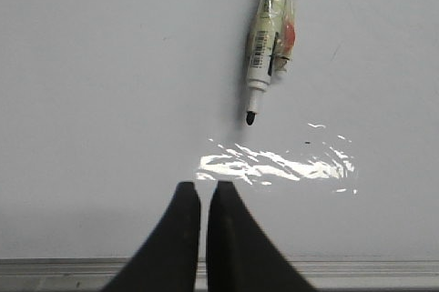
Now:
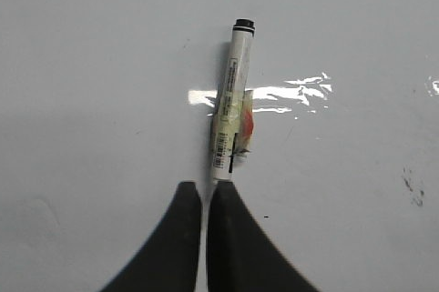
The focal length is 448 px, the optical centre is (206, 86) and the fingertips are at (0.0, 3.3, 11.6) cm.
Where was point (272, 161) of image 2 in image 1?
[315, 81]
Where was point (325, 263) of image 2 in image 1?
[380, 204]
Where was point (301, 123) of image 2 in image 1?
[347, 44]
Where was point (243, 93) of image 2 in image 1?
out of view
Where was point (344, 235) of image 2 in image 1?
[401, 172]
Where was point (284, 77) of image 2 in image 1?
out of view
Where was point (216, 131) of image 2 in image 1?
[255, 31]
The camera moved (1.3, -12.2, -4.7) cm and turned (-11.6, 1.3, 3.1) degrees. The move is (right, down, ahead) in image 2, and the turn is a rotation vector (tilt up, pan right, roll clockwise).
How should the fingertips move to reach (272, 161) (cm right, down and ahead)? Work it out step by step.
In image 1: (315, 81)
Lens distortion: small
With the camera's turn undone = (315, 81) rotated by (11.6, -1.3, -3.1) degrees = (304, -17)
Shift in y = -17 - 161 = -178 px
Pixels from centre = -17 - 86 = -103 px
Depth = (focal length * move down - pixels from centre * move ahead) / shift = (448 * (-12.2) - (-103) * (-4.7)) / (-178) = (-5465.6 - 484.1) / (-178) = -5949.7 / (-178) = 33.4 cm
Right of the camera = (x - centre x) * depth / focal length = (272 - 206) * 33.4 / 448 = 4.9 cm
Down from the camera = (y - centre y) * depth / focal length = (161 - 86) * 33.4 / 448 = 5.6 cm
Offset = (right, down, depth) - fingertips = (4.9, 5.6, 33.4) - (0.0, 3.3, 11.6) = (4.9, 2.3, 21.8) cm
Between the fingers? no
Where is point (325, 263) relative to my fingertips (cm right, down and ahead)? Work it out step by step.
In image 1: (380, 204)
Lens distortion: small
With the camera's turn undone = (380, 204) rotated by (11.6, -1.3, -3.1) degrees = (367, 101)
Shift in y = 101 - 263 = -162 px
Pixels from centre = 101 - 86 = 15 px
Depth = (focal length * move down - pixels from centre * move ahead) / shift = (448 * (-12.2) - 15 * (-4.7)) / (-162) = (-5465.6 - (-70.5)) / (-162) = -5395.1 / (-162) = 33.3 cm
Right of the camera ~ 8.8 cm
Down from the camera ~ 13.0 cm
Offset = (right, down, depth) - fingertips = (8.8, 13.0, 33.3) - (0.0, 3.3, 11.6) = (8.8, 9.7, 21.7) cm
Between the fingers? no
